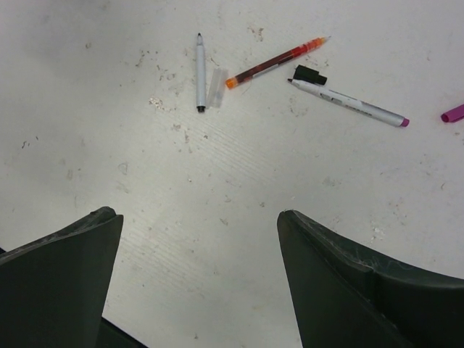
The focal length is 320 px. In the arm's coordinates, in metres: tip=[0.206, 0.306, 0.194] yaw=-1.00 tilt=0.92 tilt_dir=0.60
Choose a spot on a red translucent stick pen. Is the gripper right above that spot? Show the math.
Red translucent stick pen: pixel (316, 43)
Where the gripper would land: (207, 198)
Gap right in the picture ≈ 0.116 m
Gap up in the picture ≈ 0.166 m
Picture right, in the arm's axes = (cos(yaw), sin(yaw)) = (cos(-1.00), sin(-1.00)) = (0.540, -0.841)
Picture up, in the arm's axes = (-sin(yaw), cos(yaw)) = (0.841, 0.540)
Move = gap right × picture right + gap up × picture up = 0.116 × (0.540, -0.841) + 0.166 × (0.841, 0.540) = (0.202, -0.008) m
New position = tip + move = (0.206, 0.306) + (0.202, -0.008) = (0.408, 0.298) m
Distance to move = √(0.202² + (-0.008)²) = 0.202 m
Lined up (within 0.02 m)? 0.202 ≥ 0.02, so no
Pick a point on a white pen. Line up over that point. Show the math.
White pen: pixel (370, 110)
Where the gripper would land: (207, 198)
Gap right in the picture ≈ 0.170 m
Gap up in the picture ≈ 0.093 m
Picture right, in the arm's axes = (cos(yaw), sin(yaw)) = (cos(-1.00), sin(-1.00)) = (0.540, -0.841)
Picture up, in the arm's axes = (-sin(yaw), cos(yaw)) = (0.841, 0.540)
Move = gap right × picture right + gap up × picture up = 0.170 × (0.540, -0.841) + 0.093 × (0.841, 0.540) = (0.170, -0.093) m
New position = tip + move = (0.206, 0.306) + (0.170, -0.093) = (0.376, 0.213) m
Distance to move = √(0.170² + (-0.093)²) = 0.194 m
Lined up before moving (within 0.02 m)? 0.194 ≥ 0.02, so no
